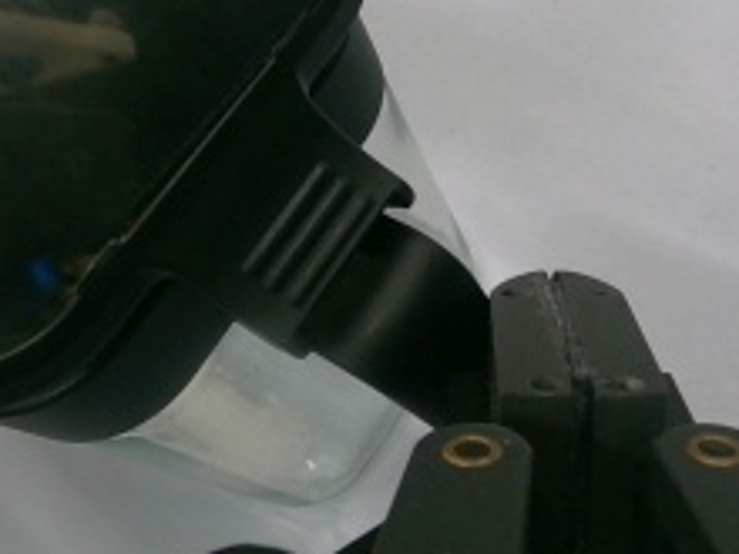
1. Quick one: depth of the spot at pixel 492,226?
approximately 17 cm
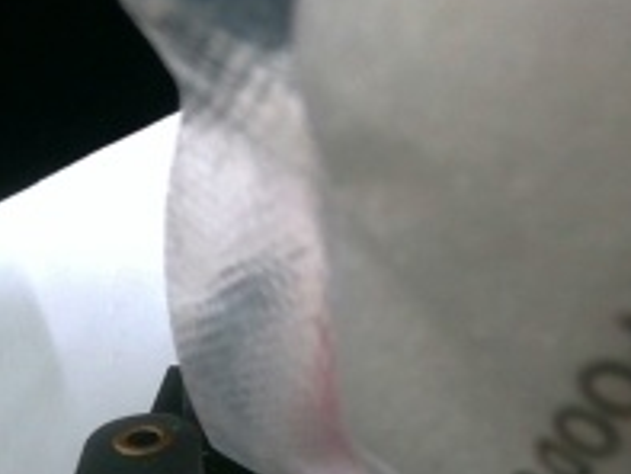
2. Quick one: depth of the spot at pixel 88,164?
approximately 39 cm
